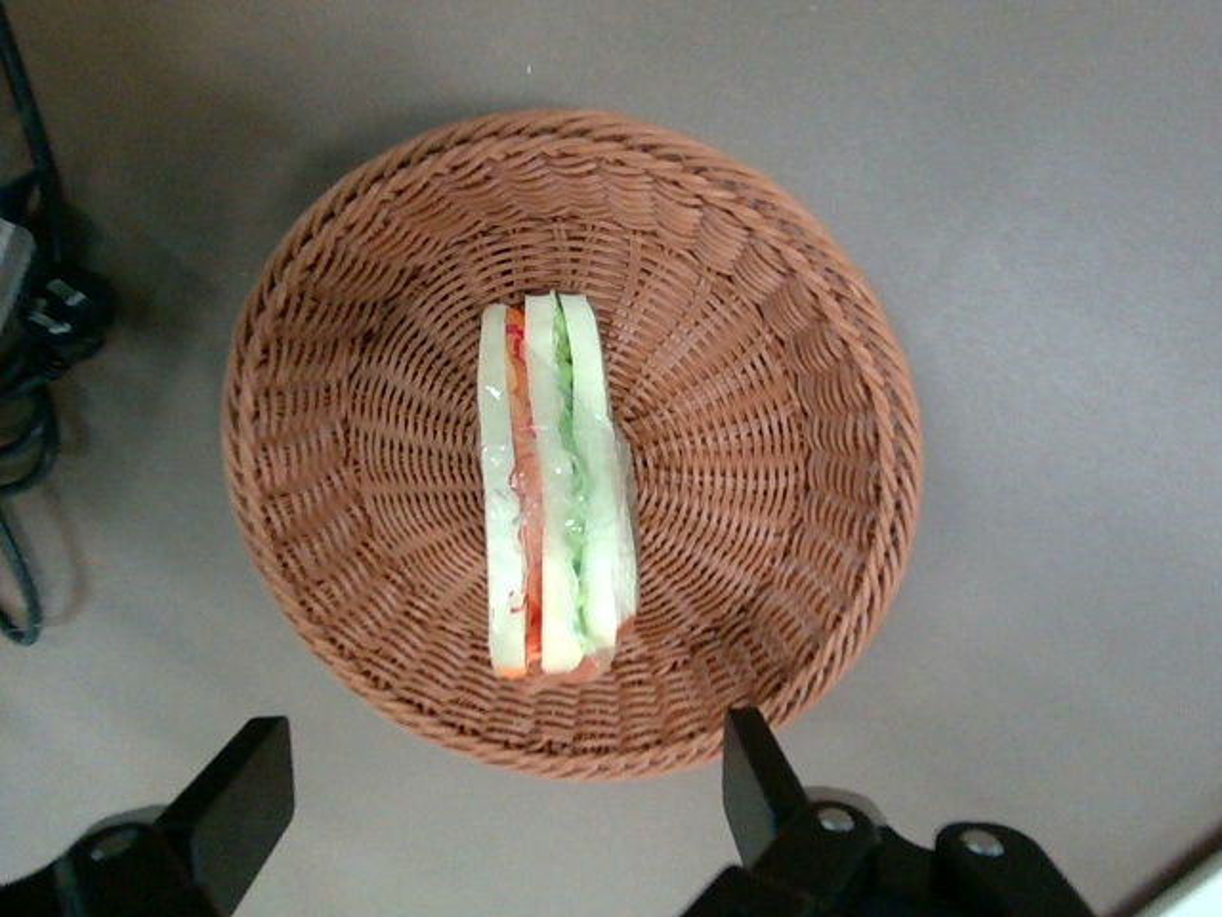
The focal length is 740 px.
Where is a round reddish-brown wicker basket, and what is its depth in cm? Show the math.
Location: (764, 381)
Opposite edges: (276, 596), (869, 292)
Apparent size = sqrt((869 - 276)^2 + (596 - 292)^2) = 666 px
Physical size ≈ 28.5 cm
Distance = focal length * physical size / apparent size = 740 * 28.5 / 666 = 31.7 cm
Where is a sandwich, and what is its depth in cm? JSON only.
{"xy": [550, 501], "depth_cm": 26.3}
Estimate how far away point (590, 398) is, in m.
0.286
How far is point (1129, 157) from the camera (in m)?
0.292
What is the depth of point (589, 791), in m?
0.428
